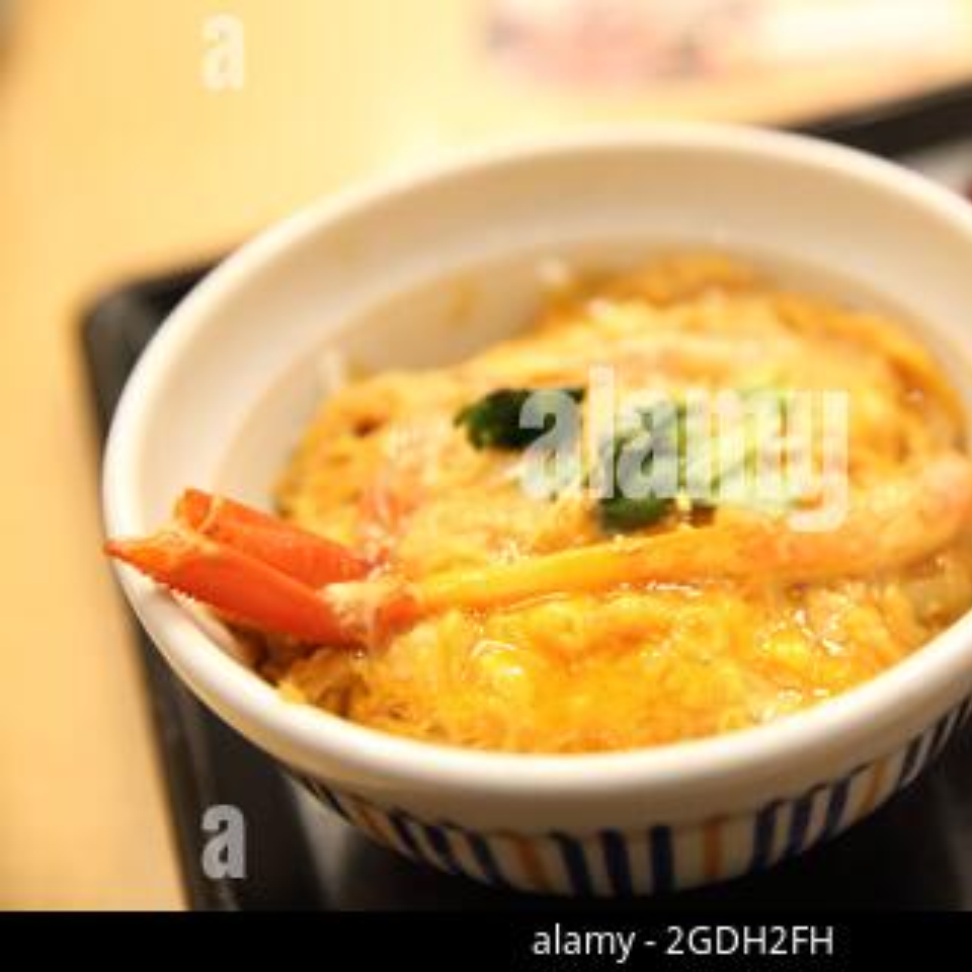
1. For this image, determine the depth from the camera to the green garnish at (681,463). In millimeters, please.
That's 330 millimetres.
